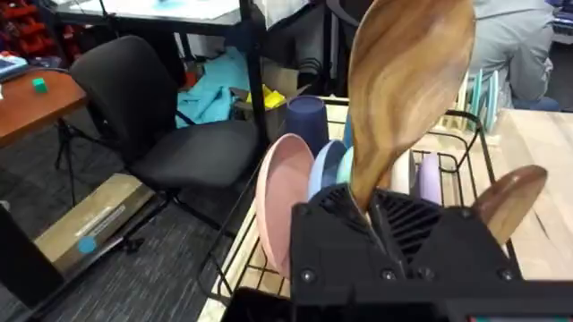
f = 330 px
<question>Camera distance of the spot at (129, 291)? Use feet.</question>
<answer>4.5 feet</answer>
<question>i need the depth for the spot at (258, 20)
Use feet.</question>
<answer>4.5 feet</answer>
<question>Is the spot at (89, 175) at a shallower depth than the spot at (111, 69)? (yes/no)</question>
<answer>no</answer>
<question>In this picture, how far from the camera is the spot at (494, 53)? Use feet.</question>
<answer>4.0 feet</answer>
